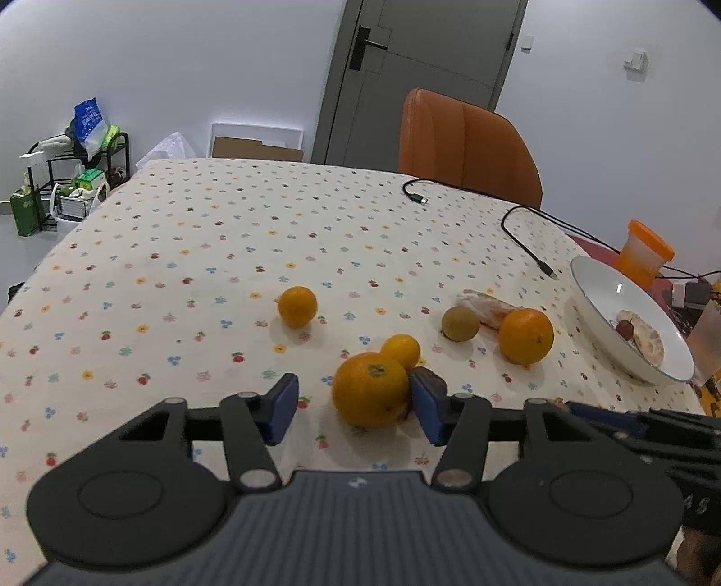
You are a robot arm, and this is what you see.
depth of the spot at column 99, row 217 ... 25 cm
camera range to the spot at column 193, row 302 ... 21 cm
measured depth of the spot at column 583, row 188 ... 99 cm
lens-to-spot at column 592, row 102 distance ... 86 cm
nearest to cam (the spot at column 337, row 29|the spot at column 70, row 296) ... the spot at column 70, row 296
